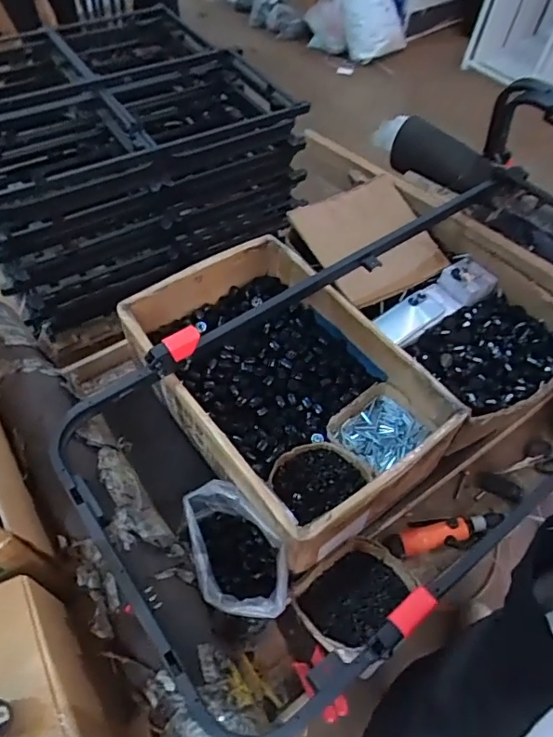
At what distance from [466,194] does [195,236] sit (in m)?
1.06

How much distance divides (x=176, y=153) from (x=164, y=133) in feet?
2.61

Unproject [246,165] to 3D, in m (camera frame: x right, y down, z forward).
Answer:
(-0.097, -0.653, 1.697)

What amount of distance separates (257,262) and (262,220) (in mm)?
947

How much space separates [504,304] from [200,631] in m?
0.82

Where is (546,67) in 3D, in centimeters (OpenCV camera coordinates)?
(112.7, -125.9, 221.0)

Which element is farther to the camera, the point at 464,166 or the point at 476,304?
the point at 464,166

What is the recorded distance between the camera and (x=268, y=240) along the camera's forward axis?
102.5cm

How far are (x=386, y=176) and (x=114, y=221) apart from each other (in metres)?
0.90

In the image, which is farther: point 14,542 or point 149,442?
point 149,442

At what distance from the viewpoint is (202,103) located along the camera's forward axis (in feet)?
6.91

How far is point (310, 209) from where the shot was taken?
3.571 ft

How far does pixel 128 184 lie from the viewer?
5.144ft

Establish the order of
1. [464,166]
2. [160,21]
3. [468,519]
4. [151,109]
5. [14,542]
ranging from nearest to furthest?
[14,542] → [468,519] → [464,166] → [151,109] → [160,21]

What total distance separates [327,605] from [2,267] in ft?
4.44

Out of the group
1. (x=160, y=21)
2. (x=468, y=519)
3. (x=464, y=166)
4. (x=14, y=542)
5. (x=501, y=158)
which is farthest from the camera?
(x=160, y=21)

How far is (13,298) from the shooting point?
1.61m

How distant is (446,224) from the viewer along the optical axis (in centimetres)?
106.1

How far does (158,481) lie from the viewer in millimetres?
982

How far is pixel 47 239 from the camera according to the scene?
5.155 ft

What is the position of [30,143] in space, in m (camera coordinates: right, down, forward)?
(-0.858, -0.784, 1.842)

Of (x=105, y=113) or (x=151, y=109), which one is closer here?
(x=105, y=113)

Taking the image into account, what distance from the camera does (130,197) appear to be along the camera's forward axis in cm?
160.8
